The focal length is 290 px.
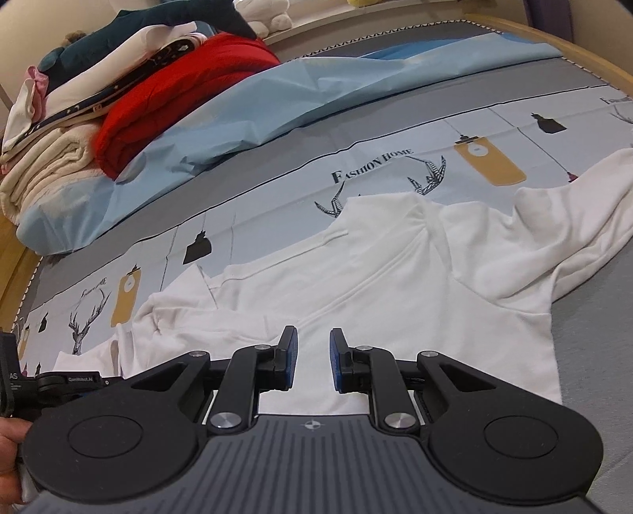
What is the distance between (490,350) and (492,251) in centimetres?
10.5

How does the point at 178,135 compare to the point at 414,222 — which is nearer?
the point at 414,222

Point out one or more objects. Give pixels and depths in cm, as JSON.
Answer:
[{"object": "light blue quilt", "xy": [237, 103], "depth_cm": 57.3}]

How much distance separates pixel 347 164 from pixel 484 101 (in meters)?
0.303

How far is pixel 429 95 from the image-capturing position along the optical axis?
48.4 centimetres

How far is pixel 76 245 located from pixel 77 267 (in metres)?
0.135

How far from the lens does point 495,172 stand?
314 millimetres

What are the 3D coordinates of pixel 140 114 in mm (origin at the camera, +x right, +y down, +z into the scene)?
(-428, -375, 570)

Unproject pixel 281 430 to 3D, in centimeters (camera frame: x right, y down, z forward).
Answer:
(-0.7, 3.4, 5.5)

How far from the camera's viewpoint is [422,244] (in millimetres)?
293

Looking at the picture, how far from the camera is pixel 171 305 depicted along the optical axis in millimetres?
379

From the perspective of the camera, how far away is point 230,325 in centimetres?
32.6

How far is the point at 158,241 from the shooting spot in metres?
0.516

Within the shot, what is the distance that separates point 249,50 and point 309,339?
70.6 cm

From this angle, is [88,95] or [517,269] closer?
[517,269]

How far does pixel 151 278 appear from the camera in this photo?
45.1cm

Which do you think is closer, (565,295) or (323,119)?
(565,295)

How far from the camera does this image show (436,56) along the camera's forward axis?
561 mm
